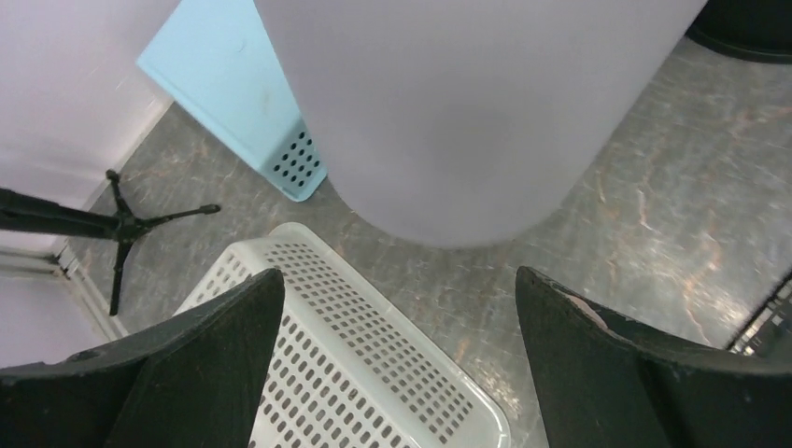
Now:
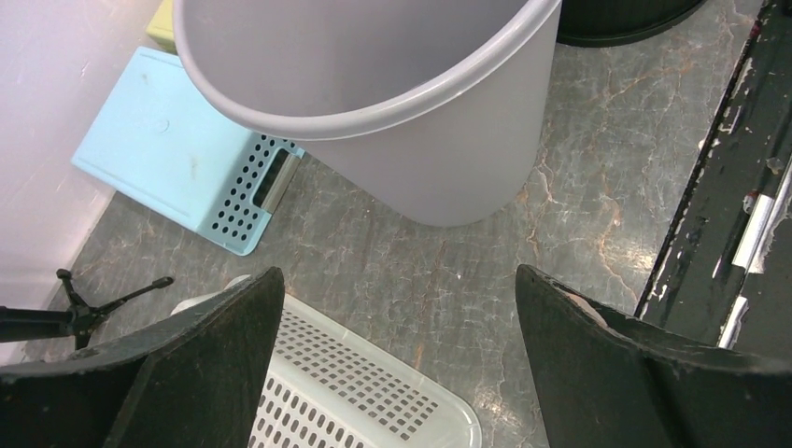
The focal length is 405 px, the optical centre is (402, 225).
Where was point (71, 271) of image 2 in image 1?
[119, 174]
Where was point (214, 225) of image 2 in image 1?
[276, 167]
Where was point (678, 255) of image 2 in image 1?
[775, 320]
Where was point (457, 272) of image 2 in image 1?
hidden
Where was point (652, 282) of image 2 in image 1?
[735, 340]
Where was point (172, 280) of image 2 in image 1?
[219, 208]
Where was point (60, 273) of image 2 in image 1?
[109, 173]
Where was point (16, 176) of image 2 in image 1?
[79, 67]
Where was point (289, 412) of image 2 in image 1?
[329, 385]
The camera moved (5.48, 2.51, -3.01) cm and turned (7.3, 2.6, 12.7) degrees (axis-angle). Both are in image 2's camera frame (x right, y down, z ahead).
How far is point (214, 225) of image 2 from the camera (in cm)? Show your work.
Same point in image 1: (276, 167)
Lens distortion: small
Corrected for the turn = (276, 167) rotated by (-7.3, -2.6, -12.7) degrees = (252, 249)
Disparity in x = 252 − 214 = 38 px
Pixels from centre = 252 − 402 = -150 px
Depth = (focal length × move right − pixels from centre × move ahead) ÷ disparity = (405 × 5.48 − (-150) × (-3.01)) ÷ 38 = (2219.4 − 451.5) ÷ 38 = 1767.9 ÷ 38 = 46.5 cm
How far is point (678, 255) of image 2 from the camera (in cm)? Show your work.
Same point in image 1: (775, 320)
Lens distortion: small
Corrected for the turn = (775, 320) rotated by (-7.3, -2.6, -12.7) degrees = (768, 288)
Disparity in x = 768 − 678 = 90 px
Pixels from centre = 768 − 402 = 366 px
Depth = (focal length × move right − pixels from centre × move ahead) ÷ disparity = (405 × 5.48 − 366 × (-3.01)) ÷ 90 = (2219.4 − (-1101.66)) ÷ 90 = 3321.06 ÷ 90 = 36.9 cm
